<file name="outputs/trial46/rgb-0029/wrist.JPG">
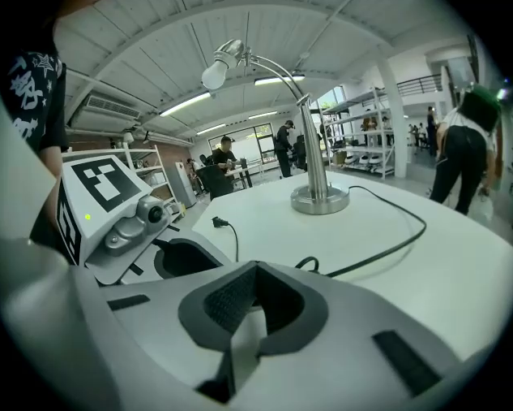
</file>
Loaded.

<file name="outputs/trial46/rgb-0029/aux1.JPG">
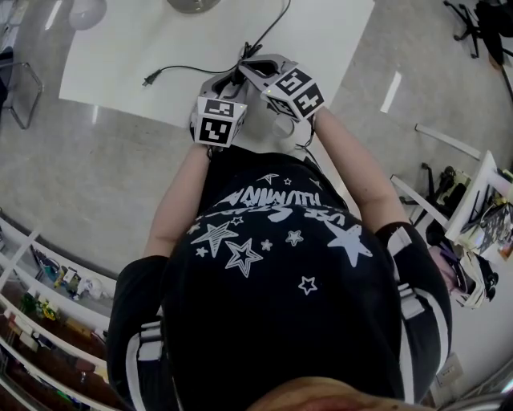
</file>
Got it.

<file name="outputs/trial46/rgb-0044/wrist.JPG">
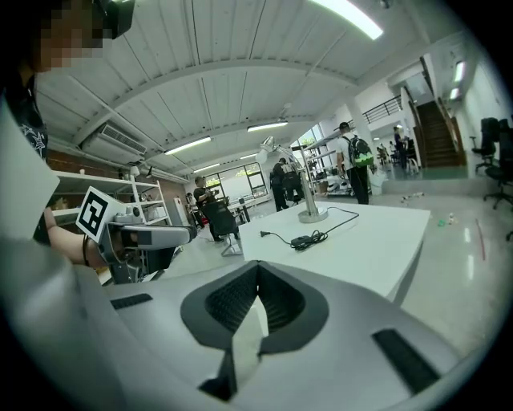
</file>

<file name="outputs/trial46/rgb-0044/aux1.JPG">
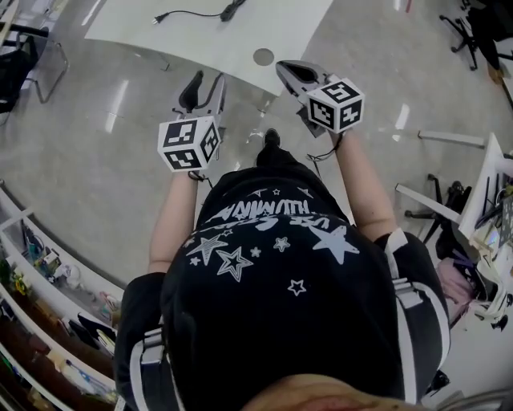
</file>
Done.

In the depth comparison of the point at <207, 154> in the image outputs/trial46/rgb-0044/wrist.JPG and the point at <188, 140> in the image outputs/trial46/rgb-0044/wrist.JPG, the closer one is the point at <188, 140> in the image outputs/trial46/rgb-0044/wrist.JPG.
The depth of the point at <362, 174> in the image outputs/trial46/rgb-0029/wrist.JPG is 2240 mm.
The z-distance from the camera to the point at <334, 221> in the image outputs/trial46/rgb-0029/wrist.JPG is 210 mm.
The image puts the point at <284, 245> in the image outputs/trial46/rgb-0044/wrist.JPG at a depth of 408 mm.
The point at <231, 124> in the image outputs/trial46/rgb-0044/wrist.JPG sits 2837 mm from the camera.
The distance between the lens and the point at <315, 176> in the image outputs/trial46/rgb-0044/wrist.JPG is 3937 mm.
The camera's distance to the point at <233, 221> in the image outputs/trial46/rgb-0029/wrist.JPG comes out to 328 mm.
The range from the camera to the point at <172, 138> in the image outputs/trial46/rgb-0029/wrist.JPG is 3282 mm.
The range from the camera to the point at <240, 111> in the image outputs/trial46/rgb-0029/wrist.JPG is 3462 mm.
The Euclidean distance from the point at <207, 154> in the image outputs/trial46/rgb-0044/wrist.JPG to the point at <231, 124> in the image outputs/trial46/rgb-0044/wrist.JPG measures 1684 mm.
